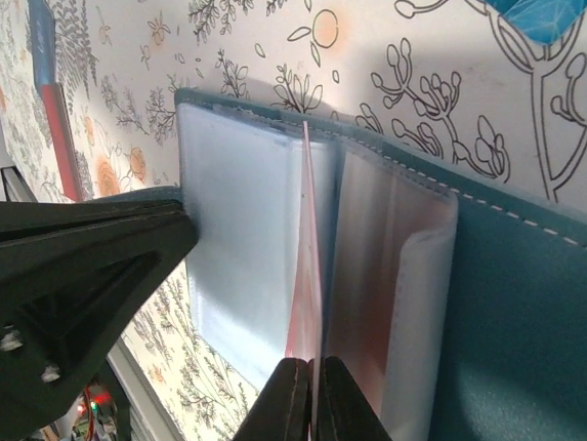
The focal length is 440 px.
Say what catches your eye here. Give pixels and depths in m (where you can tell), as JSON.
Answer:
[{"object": "red credit card", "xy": [306, 270]}, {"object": "open card holder", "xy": [538, 311], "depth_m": 0.080}]

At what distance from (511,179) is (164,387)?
10.13 inches

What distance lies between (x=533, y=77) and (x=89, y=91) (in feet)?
0.81

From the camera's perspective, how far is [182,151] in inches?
6.22

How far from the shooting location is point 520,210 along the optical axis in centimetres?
8.0

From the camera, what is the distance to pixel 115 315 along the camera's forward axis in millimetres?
151

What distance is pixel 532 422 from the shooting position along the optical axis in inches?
3.34

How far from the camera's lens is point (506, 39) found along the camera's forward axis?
7.6 centimetres

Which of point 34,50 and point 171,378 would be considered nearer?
point 171,378

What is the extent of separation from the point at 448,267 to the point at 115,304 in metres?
0.11

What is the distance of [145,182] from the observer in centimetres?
22.1

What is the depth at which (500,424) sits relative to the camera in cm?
9.0

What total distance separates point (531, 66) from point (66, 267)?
0.13 m

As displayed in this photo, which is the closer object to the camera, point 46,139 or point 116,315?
point 116,315

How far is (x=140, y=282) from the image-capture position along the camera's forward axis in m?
0.15

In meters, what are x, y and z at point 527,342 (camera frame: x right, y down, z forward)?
(0.045, 0.023, 0.082)

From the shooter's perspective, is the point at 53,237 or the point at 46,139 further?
the point at 46,139

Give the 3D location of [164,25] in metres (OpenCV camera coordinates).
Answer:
(-0.050, -0.075, 0.170)
